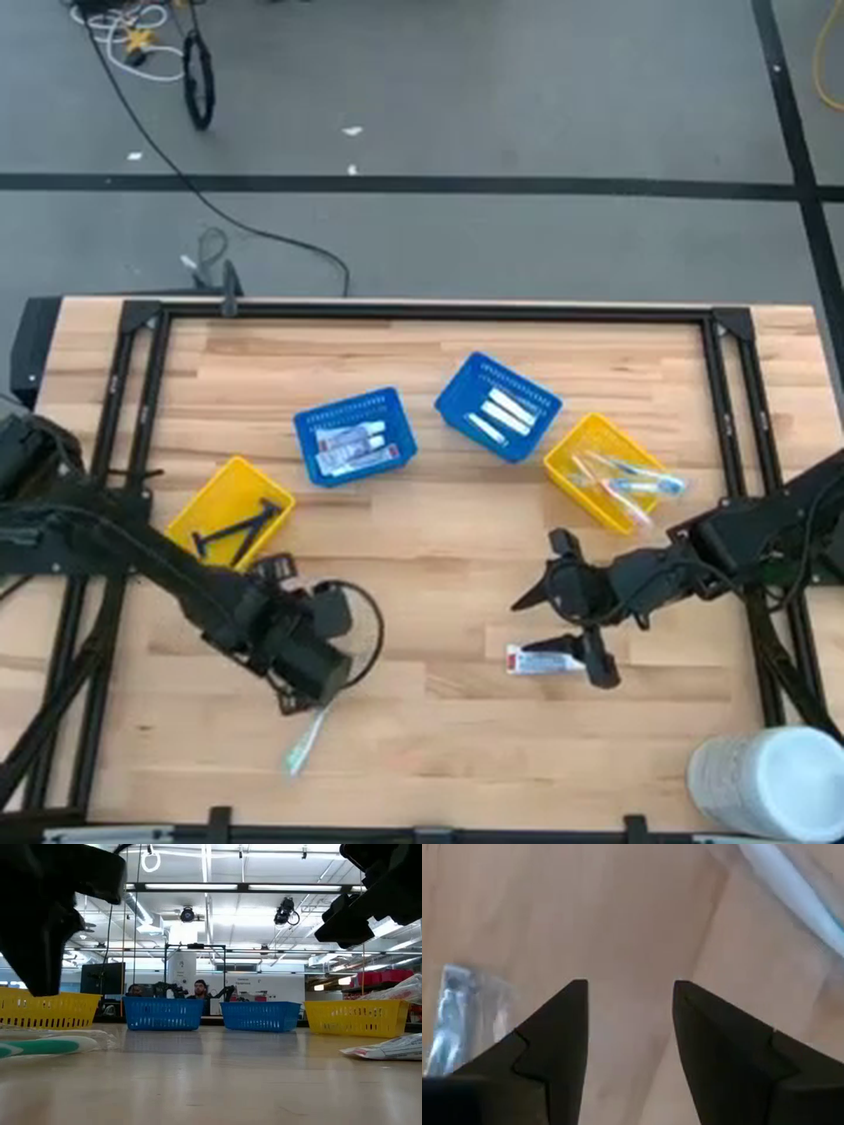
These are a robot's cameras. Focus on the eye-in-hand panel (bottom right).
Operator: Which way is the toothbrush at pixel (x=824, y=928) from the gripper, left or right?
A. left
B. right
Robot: B
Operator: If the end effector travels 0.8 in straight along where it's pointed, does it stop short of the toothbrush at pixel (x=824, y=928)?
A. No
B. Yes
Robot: B
